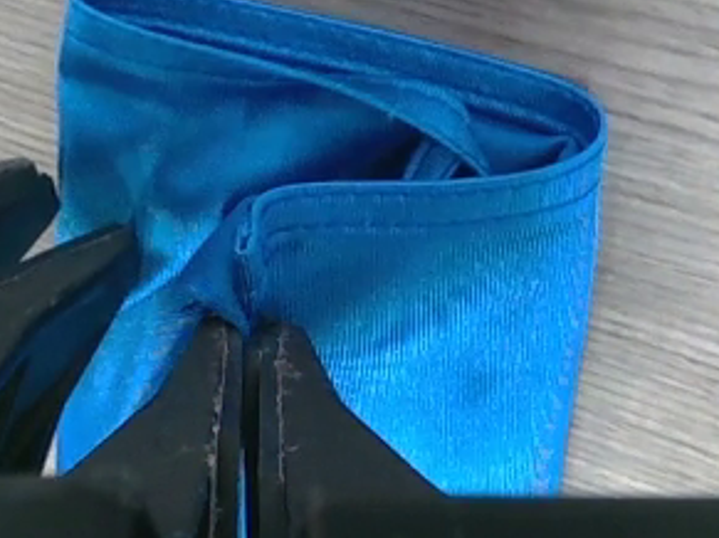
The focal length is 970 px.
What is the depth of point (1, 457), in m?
0.12
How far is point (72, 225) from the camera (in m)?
0.17
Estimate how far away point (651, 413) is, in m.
0.16
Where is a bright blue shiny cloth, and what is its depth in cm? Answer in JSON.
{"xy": [374, 188], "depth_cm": 13.5}
